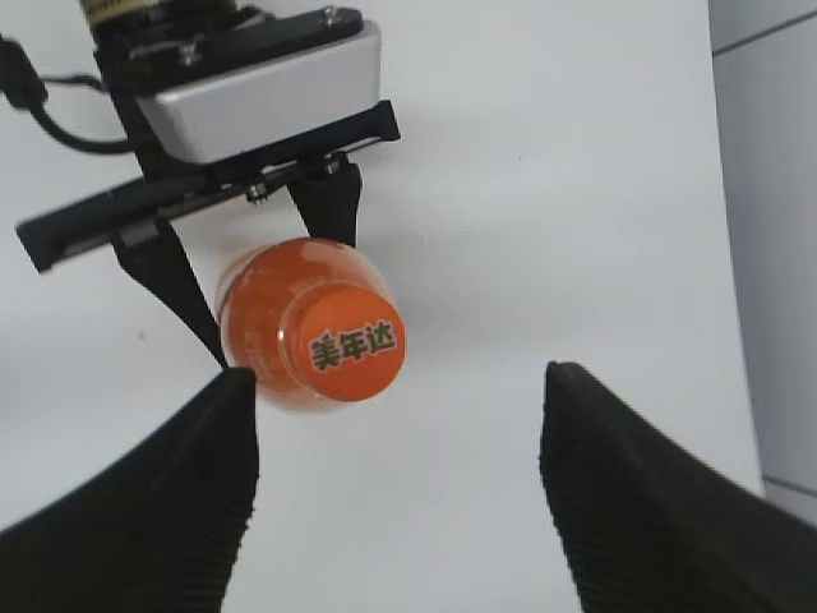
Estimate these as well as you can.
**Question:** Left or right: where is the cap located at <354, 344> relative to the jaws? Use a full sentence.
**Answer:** To grasp the cap located at <354, 344>, the jaws have to slide left.

